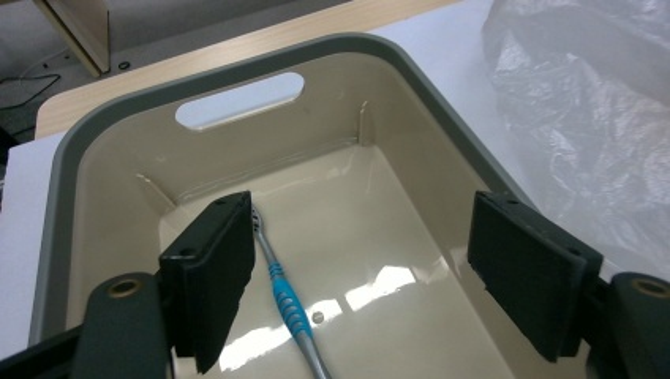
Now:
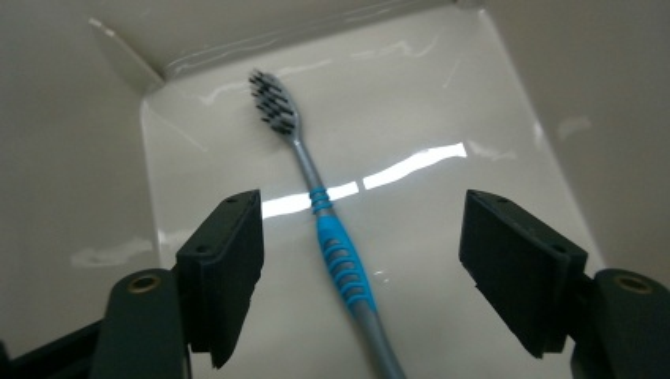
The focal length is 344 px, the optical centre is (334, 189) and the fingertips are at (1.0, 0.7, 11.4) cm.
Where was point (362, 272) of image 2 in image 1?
[303, 313]
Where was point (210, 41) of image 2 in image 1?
[205, 179]
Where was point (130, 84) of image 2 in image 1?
[154, 209]
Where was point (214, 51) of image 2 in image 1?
[207, 185]
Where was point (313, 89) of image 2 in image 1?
[270, 204]
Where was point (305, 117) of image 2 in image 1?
[266, 221]
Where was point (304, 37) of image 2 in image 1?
[264, 173]
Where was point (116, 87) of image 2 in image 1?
[146, 212]
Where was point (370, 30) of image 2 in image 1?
[306, 165]
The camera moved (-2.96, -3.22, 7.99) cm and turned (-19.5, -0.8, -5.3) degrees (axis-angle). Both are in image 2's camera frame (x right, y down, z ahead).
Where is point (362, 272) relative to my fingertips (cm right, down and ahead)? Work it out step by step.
Same point in image 1: (303, 313)
Lens distortion: small
Corrected for the turn = (303, 313) rotated by (19.5, 0.8, 5.3) degrees = (304, 188)
Parallax in y = 188 - 272 = -84 px
Pixels from centre = 188 - 189 = -1 px
Depth = (focal length × move down - pixels from centre × move ahead) / parallax = (344 × (-3.22) - (-1) × 7.99) / (-84) = (-1107.68 - (-7.99)) / (-84) = -1099.69 / (-84) = 13.1 cm
Right of the camera = (x - centre x) × depth / focal length = (362 - 334) × 13.1 / 344 = 1.1 cm
Down from the camera = (y - centre y) × depth / focal length = (272 - 189) × 13.1 / 344 = 3.2 cm
From the fingertips = (right, down, depth) - fingertips = (1.1, 3.2, 13.1) - (1.0, 0.7, 11.4) = (0.1, 2.5, 1.7) cm
Is that point where the fingertips would close? no
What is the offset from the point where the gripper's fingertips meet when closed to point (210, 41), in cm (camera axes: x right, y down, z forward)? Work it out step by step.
Same point in image 1: (205, 179)
Lens distortion: small
Corrected for the turn = (205, 179) rotated by (19.5, 0.8, 5.3) degrees = (208, 43)
Parallax in x = 208 - 210 = -2 px, too small to triangulate
Estimated depth ≈ 15.6 cm
Right of the camera = (x - centre x) × depth / focal length = (210 - 334) × 15.6 / 344 = -5.6 cm
Down from the camera = (y - centre y) × depth / focal length = (41 - 189) × 15.6 / 344 = -6.7 cm
From the fingertips = (right, down, depth) - fingertips = (-5.6, -6.7, 15.6) - (1.0, 0.7, 11.4) = (-6.6, -7.4, 4.2) cm
Is that point where the fingertips would close? no
